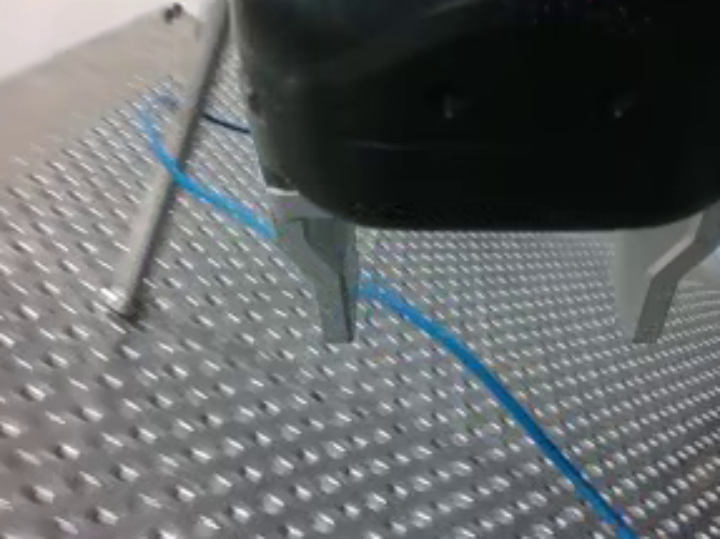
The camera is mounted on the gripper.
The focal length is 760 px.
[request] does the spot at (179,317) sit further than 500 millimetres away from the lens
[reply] no
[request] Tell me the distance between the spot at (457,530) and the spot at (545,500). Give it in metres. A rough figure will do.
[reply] It's about 0.06 metres.
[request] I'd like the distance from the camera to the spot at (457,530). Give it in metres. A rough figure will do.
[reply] Roughly 0.31 metres from the viewpoint.
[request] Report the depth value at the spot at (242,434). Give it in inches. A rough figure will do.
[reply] Approximately 12 inches.
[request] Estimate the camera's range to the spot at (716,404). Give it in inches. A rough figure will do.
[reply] Maybe 20 inches.
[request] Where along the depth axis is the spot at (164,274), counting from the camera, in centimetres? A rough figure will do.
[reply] Maybe 37 centimetres.
